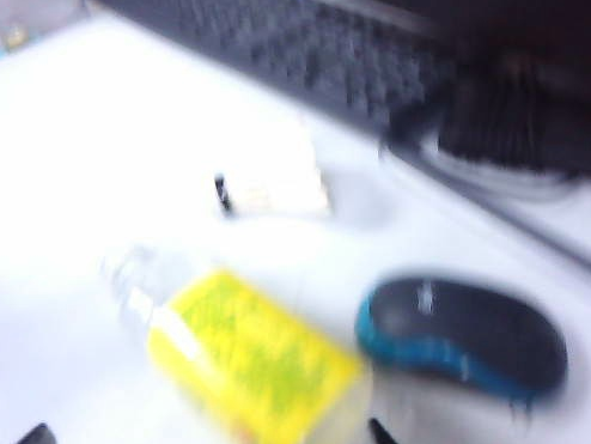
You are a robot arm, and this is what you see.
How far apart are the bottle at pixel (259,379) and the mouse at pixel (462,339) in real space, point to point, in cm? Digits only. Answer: 9.6
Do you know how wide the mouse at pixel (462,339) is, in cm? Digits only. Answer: 4.8
